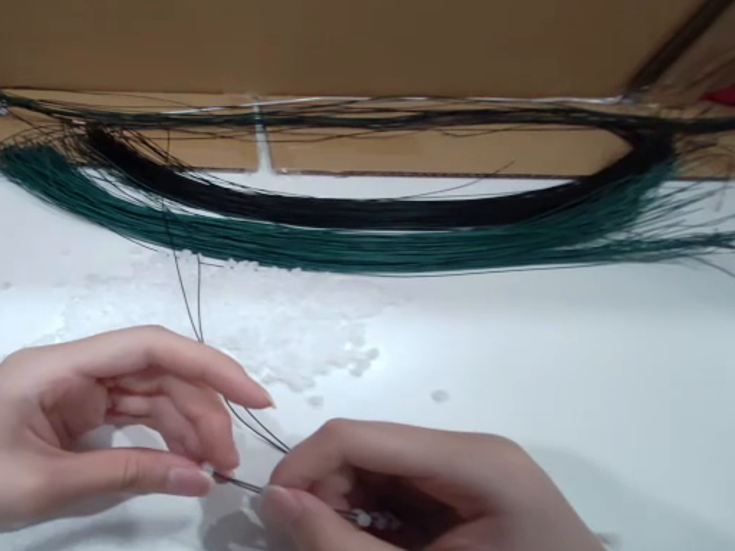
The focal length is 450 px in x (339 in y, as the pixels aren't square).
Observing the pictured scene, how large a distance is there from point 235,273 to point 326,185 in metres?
0.14

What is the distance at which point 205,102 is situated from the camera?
0.43 meters

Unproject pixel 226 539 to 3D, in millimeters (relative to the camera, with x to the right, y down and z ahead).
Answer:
(-44, 126, 145)

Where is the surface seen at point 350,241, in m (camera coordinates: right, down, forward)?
(-0.011, -0.028, 0.303)

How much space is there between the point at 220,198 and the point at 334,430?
0.24 metres

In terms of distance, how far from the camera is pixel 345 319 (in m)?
0.25

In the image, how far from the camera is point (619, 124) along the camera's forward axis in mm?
522

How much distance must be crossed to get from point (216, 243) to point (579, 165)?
310 millimetres

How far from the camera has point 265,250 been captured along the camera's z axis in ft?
0.91

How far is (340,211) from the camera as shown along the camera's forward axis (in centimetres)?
34.1

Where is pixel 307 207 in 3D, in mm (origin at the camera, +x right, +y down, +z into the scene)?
(-41, -63, 334)

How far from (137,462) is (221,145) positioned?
0.34m

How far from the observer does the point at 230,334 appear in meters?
0.22

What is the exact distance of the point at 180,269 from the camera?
0.24 m

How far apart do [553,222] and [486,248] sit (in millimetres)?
56

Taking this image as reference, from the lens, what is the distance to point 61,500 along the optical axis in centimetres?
9.6

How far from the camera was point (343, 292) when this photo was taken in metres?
0.27
